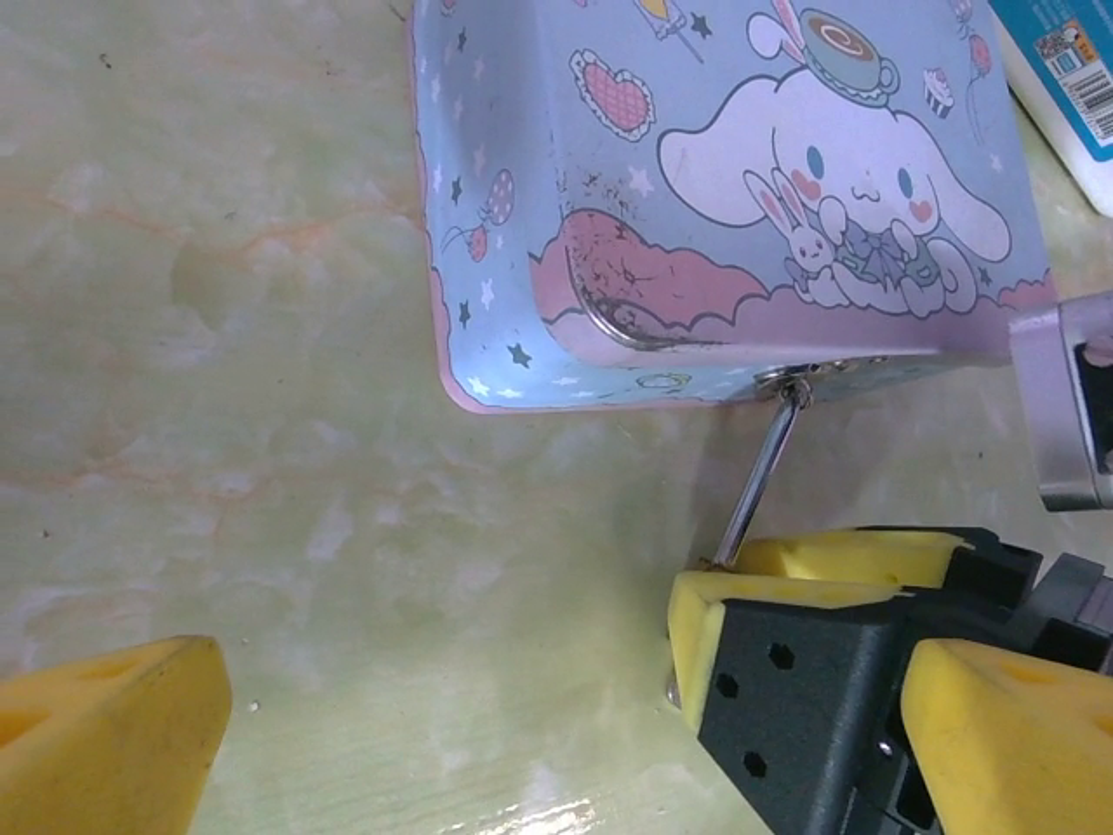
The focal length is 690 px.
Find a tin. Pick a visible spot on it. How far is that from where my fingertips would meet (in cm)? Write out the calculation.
Where the fingertips would meet: at (564, 630), depth ~ 9.5 cm
Tin: at (573, 192), depth ~ 12.1 cm
Ahead = object depth - fingertip depth = 12.1 - 9.5 = 2.6 cm
Right of the fingertips ~ 0.2 cm
Down from the fingertips ~ -7.0 cm
Total distance = sqrt(ahead**2 + right**2 + down**2) = sqrt(2.6**2 + 0.2**2 + (-7.0)**2) = 7.5 cm
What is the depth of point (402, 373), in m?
0.177
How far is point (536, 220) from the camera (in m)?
0.128
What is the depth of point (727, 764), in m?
0.155
